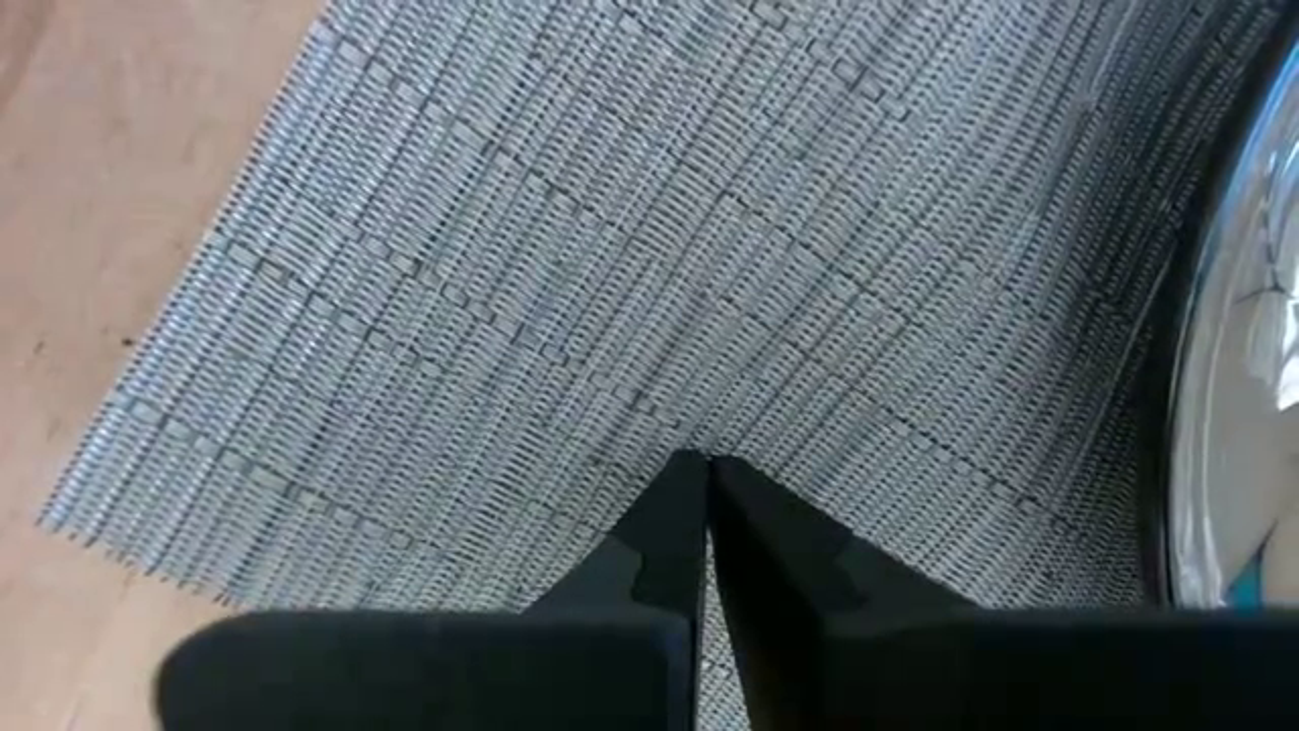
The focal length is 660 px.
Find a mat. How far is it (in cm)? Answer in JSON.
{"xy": [670, 242], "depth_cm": 9.0}
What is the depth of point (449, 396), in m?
0.090
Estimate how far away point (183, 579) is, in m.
0.088
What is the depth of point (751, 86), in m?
0.087
